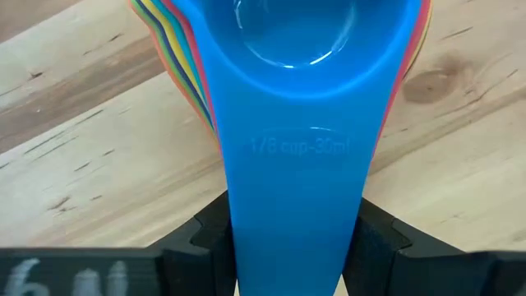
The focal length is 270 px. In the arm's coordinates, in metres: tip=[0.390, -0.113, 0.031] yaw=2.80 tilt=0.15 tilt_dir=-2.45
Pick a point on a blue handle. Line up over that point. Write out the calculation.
Blue handle: at (296, 206)
Where the gripper would land: (289, 196)
Gap right in the image ~ -0.005 m, ignoring height (the point only appears right of the landing spot because of the viewpoint)
Gap up in the image ~ 0.013 m, ignoring height (the point only appears below the landing spot because of the viewpoint)
Image right, in the arm's axes = (cos(yaw), sin(yaw)) = (cos(2.80), sin(2.80)) = (-0.942, 0.335)
Image up, in the arm's axes = (-sin(yaw), cos(yaw)) = (-0.335, -0.942)
Move = gap right * image right + gap up * image up = -0.005 * (-0.942, 0.335) + 0.013 * (-0.335, -0.942) = (0.000, -0.014) m
Target = tip + move = (0.390, -0.113) + (0.000, -0.014) = (0.390, -0.127) m
Length of the move = sqrt(0.000**2 + (-0.014)**2) = 0.014 m
Lined up before the move (within 0.02 m)? 0.014 < 0.02, so yes
